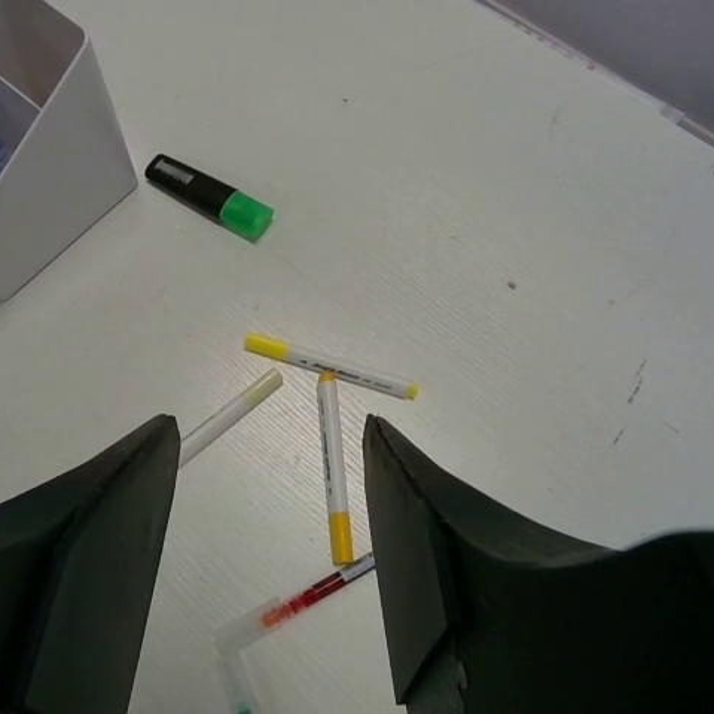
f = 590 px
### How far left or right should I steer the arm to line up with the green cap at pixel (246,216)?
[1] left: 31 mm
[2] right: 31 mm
1

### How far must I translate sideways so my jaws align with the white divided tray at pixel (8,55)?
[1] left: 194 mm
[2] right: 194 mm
1

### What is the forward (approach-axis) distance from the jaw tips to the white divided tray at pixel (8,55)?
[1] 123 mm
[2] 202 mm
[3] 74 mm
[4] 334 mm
4

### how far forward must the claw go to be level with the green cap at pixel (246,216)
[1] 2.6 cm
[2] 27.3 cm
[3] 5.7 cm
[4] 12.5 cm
2

